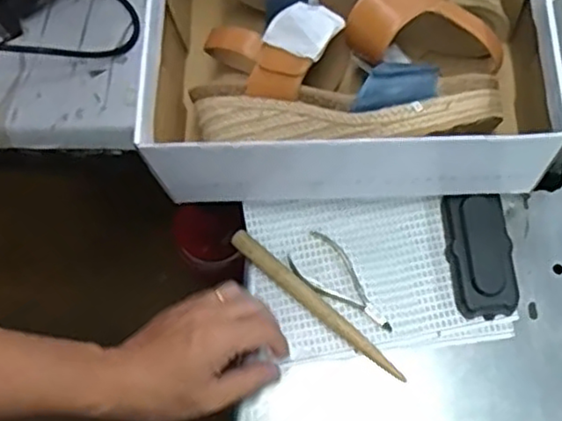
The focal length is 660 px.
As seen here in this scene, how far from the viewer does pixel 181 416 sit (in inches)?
18.00

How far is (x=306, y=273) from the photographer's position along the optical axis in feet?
1.81

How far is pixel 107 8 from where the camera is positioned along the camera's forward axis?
2.313 ft

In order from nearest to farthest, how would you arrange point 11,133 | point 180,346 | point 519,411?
point 180,346
point 519,411
point 11,133

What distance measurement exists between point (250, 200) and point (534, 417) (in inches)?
11.29

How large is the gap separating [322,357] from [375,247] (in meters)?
0.10

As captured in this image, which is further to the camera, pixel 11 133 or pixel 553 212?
pixel 11 133

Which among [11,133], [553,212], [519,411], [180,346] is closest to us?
[180,346]

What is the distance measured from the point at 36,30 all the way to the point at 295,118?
1.133ft

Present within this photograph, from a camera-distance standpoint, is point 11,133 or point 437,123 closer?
point 437,123

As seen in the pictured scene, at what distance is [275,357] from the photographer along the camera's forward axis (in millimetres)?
500

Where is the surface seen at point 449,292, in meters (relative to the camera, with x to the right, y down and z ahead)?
(0.139, 0.067, 0.535)

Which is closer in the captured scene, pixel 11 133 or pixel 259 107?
pixel 259 107

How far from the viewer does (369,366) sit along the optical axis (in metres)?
0.53

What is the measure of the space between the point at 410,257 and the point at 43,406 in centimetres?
29.5

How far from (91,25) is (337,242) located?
354 mm

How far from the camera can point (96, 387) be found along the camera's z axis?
0.44 m

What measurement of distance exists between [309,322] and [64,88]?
1.121 feet

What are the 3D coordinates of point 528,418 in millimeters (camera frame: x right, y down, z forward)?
(192, 162, 499)

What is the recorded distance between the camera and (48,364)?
430 mm

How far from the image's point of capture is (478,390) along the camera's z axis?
1.674 ft

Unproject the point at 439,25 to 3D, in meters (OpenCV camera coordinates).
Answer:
(0.139, -0.163, 0.569)

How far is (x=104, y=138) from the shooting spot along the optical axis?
26.33 inches
